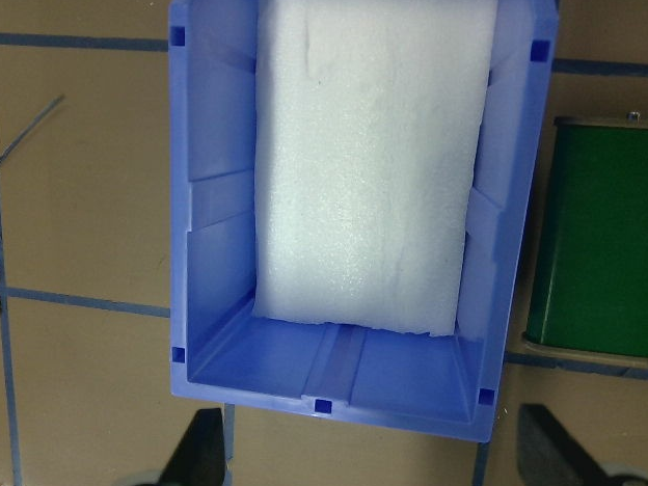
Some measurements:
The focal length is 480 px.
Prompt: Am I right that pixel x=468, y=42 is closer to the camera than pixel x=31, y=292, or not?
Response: yes

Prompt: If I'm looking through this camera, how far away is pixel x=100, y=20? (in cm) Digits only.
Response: 41.3

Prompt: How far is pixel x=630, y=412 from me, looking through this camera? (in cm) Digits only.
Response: 40.5

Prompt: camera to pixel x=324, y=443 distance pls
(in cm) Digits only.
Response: 46.0

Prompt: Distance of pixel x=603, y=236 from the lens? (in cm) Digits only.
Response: 31.2

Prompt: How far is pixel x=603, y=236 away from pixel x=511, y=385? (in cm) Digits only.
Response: 16.8

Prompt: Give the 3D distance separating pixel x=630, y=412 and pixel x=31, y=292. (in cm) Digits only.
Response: 56.4

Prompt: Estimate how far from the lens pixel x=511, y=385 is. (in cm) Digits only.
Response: 41.8

